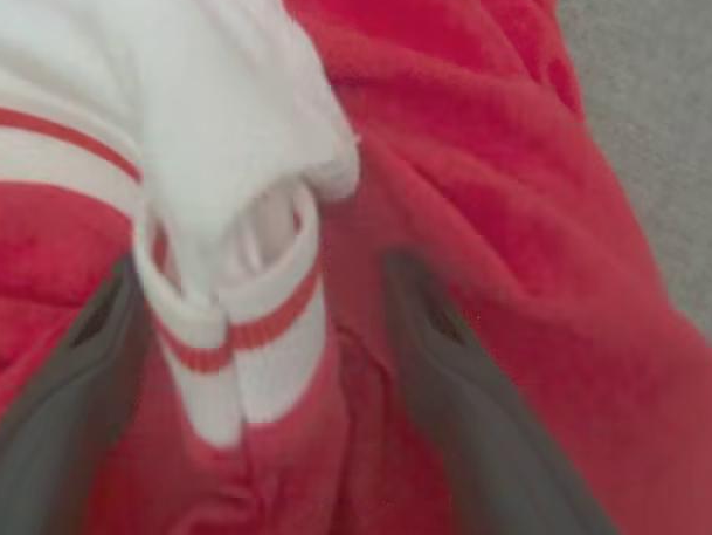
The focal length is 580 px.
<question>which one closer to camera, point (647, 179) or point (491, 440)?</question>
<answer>point (491, 440)</answer>
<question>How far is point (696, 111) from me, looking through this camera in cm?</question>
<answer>16.5</answer>
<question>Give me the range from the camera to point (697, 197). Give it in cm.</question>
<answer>16.2</answer>
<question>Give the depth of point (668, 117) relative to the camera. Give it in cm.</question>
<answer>16.4</answer>
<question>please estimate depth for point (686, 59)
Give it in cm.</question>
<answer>16.7</answer>
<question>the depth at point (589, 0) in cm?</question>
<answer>16.5</answer>
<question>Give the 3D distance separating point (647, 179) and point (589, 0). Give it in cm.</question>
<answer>5.4</answer>
